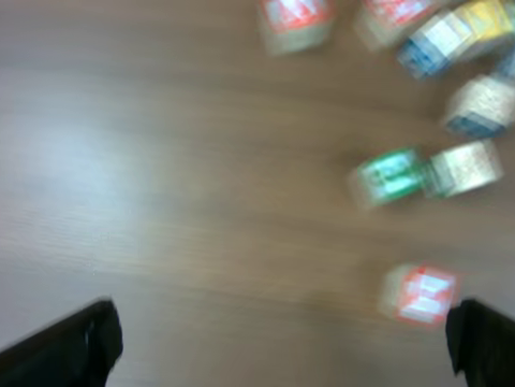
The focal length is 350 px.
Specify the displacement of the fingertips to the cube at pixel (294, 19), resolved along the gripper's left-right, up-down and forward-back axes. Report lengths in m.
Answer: right 0.004 m, up 0.075 m, forward 0.220 m
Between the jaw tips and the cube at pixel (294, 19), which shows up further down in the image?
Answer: the jaw tips
